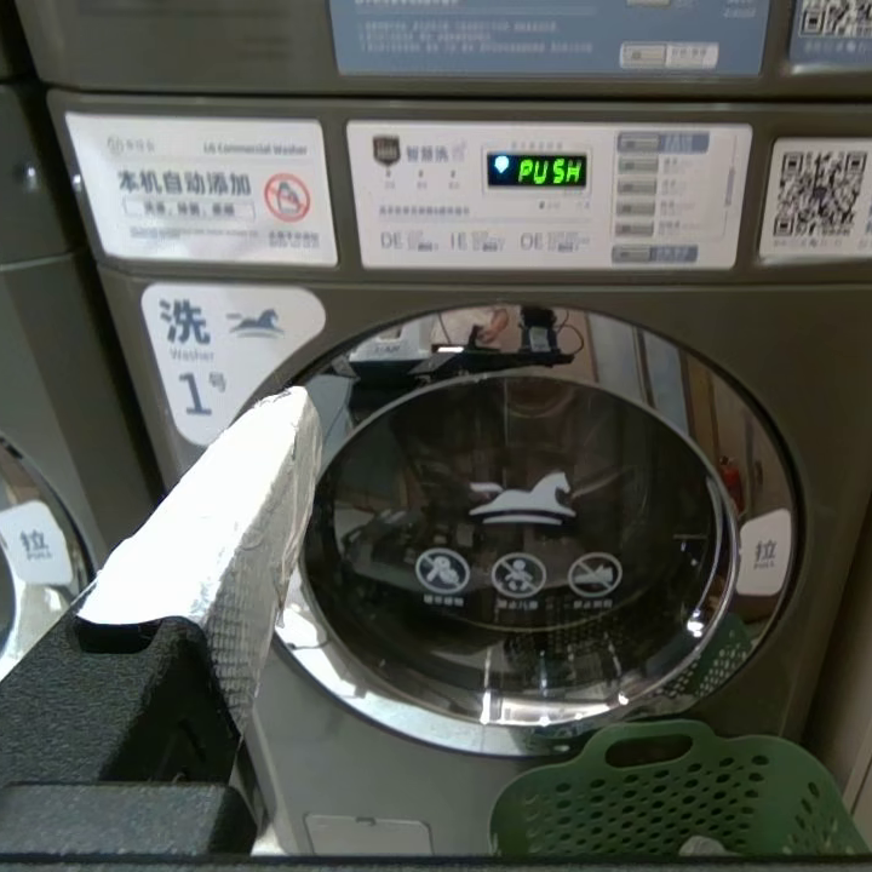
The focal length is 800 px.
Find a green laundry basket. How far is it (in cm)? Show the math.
Pixel: (746, 795)
Edges: (505, 788), (835, 788)
Span in pixels = 835 - 505 = 330 px
Physical span ~ 36.9 cm
Depth = focal length * physical span / span in pixels = 800 * 36.9 / 330 = 89.5 cm
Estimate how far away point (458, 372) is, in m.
0.660
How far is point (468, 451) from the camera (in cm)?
70.9
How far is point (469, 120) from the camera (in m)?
0.539
